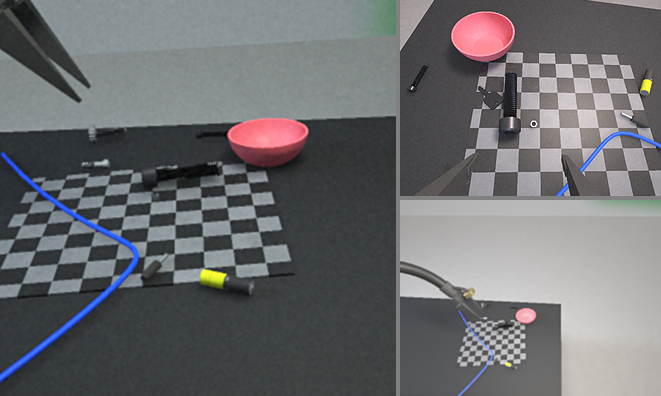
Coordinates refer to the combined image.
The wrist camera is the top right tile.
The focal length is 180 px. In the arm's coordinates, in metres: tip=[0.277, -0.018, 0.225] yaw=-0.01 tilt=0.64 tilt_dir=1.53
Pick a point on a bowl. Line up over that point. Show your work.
Bowl: pixel (483, 36)
Going straight down, the gripper lands at: (525, 171)
Gap right in the picture ≈ -0.093 m
Gap up in the picture ≈ 0.240 m
Picture right, in the arm's axes = (cos(yaw), sin(yaw)) = (cos(-0.01), sin(-0.01)) = (1.000, -0.010)
Picture up, in the arm's axes = (-sin(yaw), cos(yaw)) = (0.010, 1.000)
Move = gap right × picture right + gap up × picture up = -0.093 × (1.000, -0.010) + 0.240 × (0.010, 1.000) = (-0.091, 0.241) m
Goal = tip + move = (0.277, -0.018) + (-0.091, 0.241) = (0.186, 0.223) m
Distance to move = √((-0.091)² + 0.241²) = 0.258 m
Lined up already (within 0.02 m)? 0.258 ≥ 0.02, so no
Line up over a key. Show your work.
Key: pixel (491, 98)
Going straight down, the gripper lands at: (525, 171)
Gap right in the picture ≈ -0.060 m
Gap up in the picture ≈ 0.107 m
Picture right, in the arm's axes = (cos(yaw), sin(yaw)) = (cos(-0.01), sin(-0.01)) = (1.000, -0.010)
Picture up, in the arm's axes = (-sin(yaw), cos(yaw)) = (0.010, 1.000)
Move = gap right × picture right + gap up × picture up = -0.060 × (1.000, -0.010) + 0.107 × (0.010, 1.000) = (-0.059, 0.108) m
Goal = tip + move = (0.277, -0.018) + (-0.059, 0.108) = (0.218, 0.090) m
Distance to move = √((-0.059)² + 0.108²) = 0.123 m
Lined up already (within 0.02 m)? 0.123 ≥ 0.02, so no
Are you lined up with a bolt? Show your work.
Bolt: pixel (510, 107)
Going straight down, the gripper lands at: (525, 171)
Gap right in the picture ≈ -0.026 m
Gap up in the picture ≈ 0.083 m
Picture right, in the arm's axes = (cos(yaw), sin(yaw)) = (cos(-0.01), sin(-0.01)) = (1.000, -0.010)
Picture up, in the arm's axes = (-sin(yaw), cos(yaw)) = (0.010, 1.000)
Move = gap right × picture right + gap up × picture up = -0.026 × (1.000, -0.010) + 0.083 × (0.010, 1.000) = (-0.025, 0.083) m
Goal = tip + move = (0.277, -0.018) + (-0.025, 0.083) = (0.252, 0.065) m
Distance to move = √((-0.025)² + 0.083²) = 0.087 m
Lined up (within 0.02 m)? 0.087 ≥ 0.02, so no
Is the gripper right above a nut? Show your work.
Nut: pixel (533, 122)
Going straight down, the gripper lands at: (525, 171)
Gap right in the picture ≈ 0.009 m
Gap up in the picture ≈ 0.069 m
Picture right, in the arm's axes = (cos(yaw), sin(yaw)) = (cos(-0.01), sin(-0.01)) = (1.000, -0.010)
Picture up, in the arm's axes = (-sin(yaw), cos(yaw)) = (0.010, 1.000)
Move = gap right × picture right + gap up × picture up = 0.009 × (1.000, -0.010) + 0.069 × (0.010, 1.000) = (0.010, 0.069) m
Goal = tip + move = (0.277, -0.018) + (0.010, 0.069) = (0.287, 0.051) m
Distance to move = √(0.010² + 0.069²) = 0.070 m
Lined up (within 0.02 m)? 0.070 ≥ 0.02, so no
